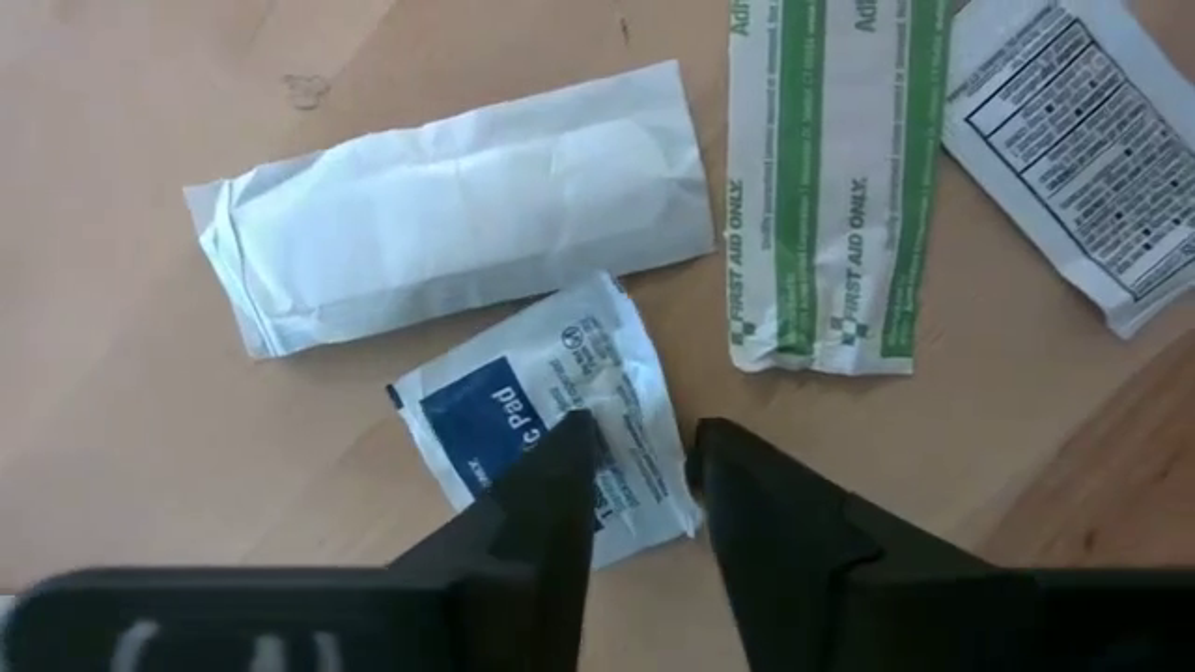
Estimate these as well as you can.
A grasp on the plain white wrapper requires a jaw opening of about three centimetres.
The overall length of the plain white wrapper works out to nine centimetres.
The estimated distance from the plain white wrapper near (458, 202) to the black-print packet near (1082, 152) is ten centimetres.
